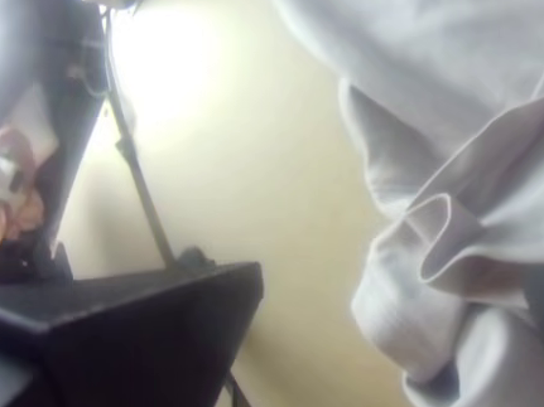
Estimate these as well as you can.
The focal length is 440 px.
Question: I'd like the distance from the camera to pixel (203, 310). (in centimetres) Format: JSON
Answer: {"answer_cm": 8.7}

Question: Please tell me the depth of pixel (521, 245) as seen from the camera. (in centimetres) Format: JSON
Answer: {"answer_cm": 13.0}

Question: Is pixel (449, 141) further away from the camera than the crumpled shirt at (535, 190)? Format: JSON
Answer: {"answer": true}

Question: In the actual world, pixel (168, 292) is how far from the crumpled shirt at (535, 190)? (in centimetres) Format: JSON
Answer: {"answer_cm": 12.9}

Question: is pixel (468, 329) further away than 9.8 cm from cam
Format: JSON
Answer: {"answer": true}

